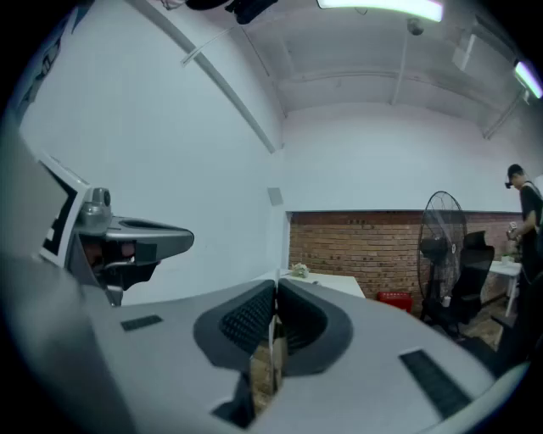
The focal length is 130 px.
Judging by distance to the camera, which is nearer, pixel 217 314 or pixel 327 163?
pixel 217 314

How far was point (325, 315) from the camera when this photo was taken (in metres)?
0.054

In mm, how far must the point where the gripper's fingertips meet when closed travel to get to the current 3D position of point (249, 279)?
1089

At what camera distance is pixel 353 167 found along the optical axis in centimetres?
125.0

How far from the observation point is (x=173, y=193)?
496 mm

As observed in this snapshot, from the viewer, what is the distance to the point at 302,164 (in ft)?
4.907

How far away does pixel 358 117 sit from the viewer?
129.1 centimetres

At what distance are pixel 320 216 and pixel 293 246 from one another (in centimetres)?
48.8

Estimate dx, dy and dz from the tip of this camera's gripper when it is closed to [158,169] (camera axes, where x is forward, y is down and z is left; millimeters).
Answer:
(314, -263, 494)

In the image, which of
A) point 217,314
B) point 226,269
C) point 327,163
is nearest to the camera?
point 217,314

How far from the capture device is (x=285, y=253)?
1461mm

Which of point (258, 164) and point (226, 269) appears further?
point (258, 164)

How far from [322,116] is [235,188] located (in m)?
1.694

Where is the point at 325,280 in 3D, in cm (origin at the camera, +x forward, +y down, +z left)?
(98.9, 53.7, -43.8)

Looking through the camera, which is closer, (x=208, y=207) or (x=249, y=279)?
(x=208, y=207)

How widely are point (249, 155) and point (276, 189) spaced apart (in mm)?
460

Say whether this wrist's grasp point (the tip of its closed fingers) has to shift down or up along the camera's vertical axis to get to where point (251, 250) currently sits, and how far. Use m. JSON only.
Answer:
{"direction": "down", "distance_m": 0.239}

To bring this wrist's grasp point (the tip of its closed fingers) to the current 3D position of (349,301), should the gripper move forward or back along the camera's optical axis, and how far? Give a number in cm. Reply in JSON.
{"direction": "back", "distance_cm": 4.3}

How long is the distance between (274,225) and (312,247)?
20.23 inches

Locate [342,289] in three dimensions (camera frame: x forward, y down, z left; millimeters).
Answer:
(775, 511, -484)

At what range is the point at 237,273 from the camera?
2.989 ft

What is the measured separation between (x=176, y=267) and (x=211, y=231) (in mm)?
282

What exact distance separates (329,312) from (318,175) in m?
1.527

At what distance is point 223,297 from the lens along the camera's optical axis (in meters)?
0.071

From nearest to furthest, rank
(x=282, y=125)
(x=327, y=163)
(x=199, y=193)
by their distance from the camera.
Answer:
(x=199, y=193), (x=327, y=163), (x=282, y=125)

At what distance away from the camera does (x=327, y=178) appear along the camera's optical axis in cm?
135.4

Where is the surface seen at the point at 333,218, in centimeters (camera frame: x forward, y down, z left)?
(140.7, 0.8, -68.3)
